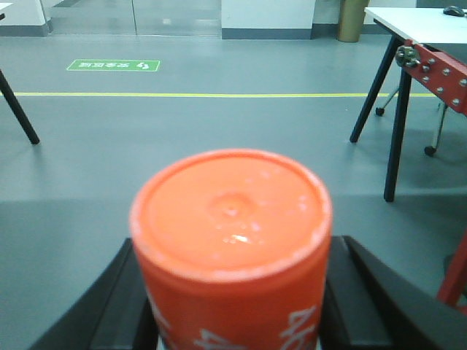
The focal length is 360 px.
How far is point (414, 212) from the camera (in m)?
1.633
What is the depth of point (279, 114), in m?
2.417
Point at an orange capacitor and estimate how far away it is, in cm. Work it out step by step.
Pixel: (232, 241)
Opposite edges: (134, 249), (329, 249)
Size in pixels = 329 - 134 = 195 px
True size ≈ 4.2 cm
Depth = focal length × true size / size in pixels = 360 × 4.2 / 195 = 7.8 cm
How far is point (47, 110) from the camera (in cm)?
243.3
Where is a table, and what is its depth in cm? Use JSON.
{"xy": [416, 22], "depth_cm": 145.3}
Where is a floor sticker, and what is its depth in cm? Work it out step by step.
Pixel: (113, 65)
Opposite edges: (69, 65), (160, 66)
Size in pixels = √((160 - 69)² + (66 - 65)²) = 91 px
True size ≈ 77.9 cm
Depth = focal length × true size / size in pixels = 360 × 77.9 / 91 = 308.2 cm
